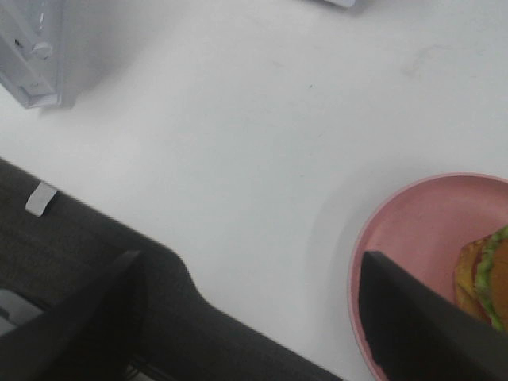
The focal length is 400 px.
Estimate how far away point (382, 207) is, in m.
0.332
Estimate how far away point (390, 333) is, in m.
0.100
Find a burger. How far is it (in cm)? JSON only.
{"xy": [482, 265], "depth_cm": 28.1}
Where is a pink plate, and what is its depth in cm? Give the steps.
Location: (422, 226)
Edges: (364, 225), (451, 287)
Span in the image = sqrt((451 - 364)^2 + (287 - 225)^2) = 107 px
Real span: about 9.1 cm
Depth = focal length * real span / span in the image = 400 * 9.1 / 107 = 34.0 cm
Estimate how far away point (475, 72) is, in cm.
42.4
